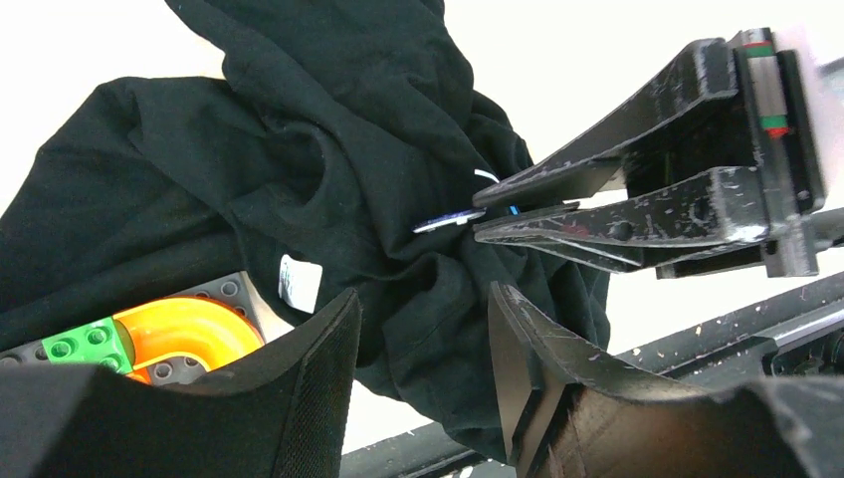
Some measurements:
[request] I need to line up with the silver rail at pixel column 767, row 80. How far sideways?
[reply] right: 0.102 m
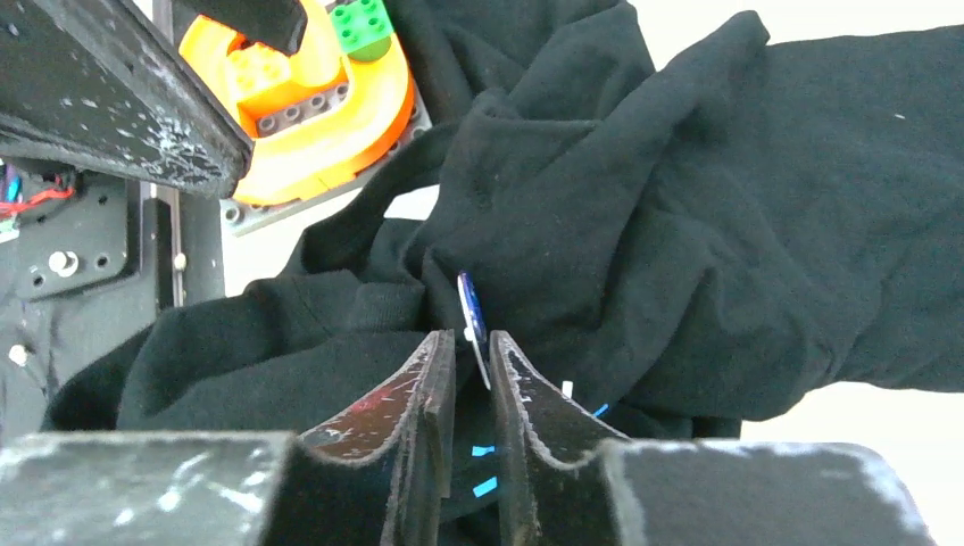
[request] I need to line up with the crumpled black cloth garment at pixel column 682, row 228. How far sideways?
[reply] right: 0.080 m
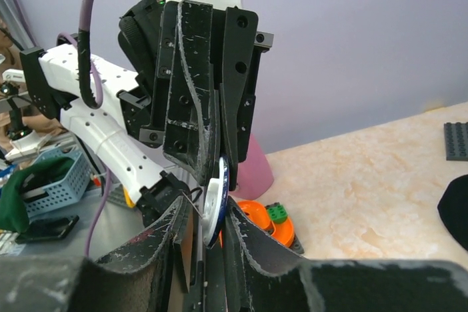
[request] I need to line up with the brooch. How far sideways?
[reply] right: 0.005 m
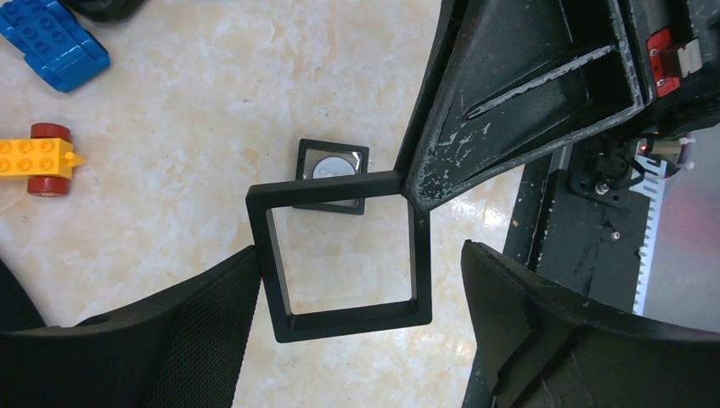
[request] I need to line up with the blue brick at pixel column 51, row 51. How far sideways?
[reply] left: 0.275 m
